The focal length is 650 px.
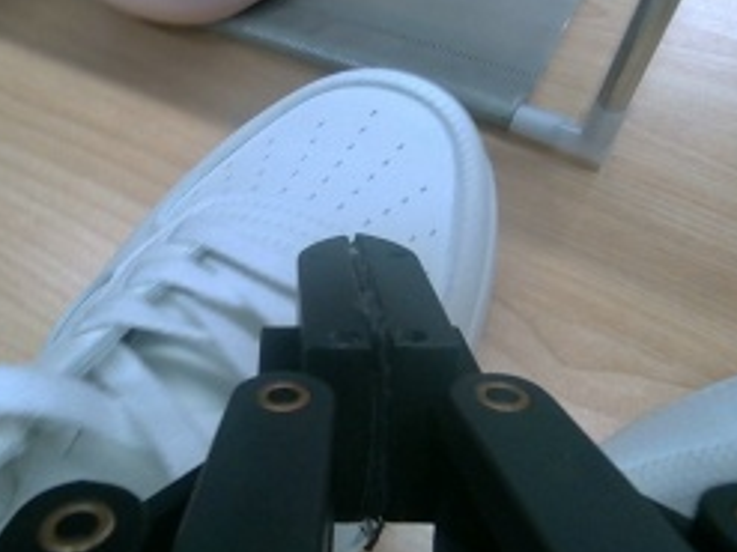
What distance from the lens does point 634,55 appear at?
201mm

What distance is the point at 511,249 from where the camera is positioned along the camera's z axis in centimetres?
22.8

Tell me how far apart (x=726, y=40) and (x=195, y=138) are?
21.8 cm

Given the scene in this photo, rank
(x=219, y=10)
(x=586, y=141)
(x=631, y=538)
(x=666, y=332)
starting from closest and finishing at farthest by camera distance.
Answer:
1. (x=631, y=538)
2. (x=666, y=332)
3. (x=586, y=141)
4. (x=219, y=10)

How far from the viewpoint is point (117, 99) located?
0.26 m

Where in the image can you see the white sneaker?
(323,195)

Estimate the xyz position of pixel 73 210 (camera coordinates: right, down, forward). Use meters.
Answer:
(-0.112, -0.025, 0.234)

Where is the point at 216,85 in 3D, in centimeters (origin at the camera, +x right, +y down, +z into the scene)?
(-6.4, -8.0, 26.5)

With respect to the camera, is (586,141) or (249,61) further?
(249,61)

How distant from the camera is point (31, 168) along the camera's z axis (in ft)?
0.80

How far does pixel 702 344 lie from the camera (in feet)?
0.69

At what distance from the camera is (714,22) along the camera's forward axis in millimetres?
280

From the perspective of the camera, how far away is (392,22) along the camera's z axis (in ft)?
0.91

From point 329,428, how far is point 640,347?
0.549 ft

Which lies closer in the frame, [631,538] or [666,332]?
[631,538]

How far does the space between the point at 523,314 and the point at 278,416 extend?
0.518 ft

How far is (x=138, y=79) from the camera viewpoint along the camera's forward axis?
10.50 inches

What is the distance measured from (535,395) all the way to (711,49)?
253 millimetres
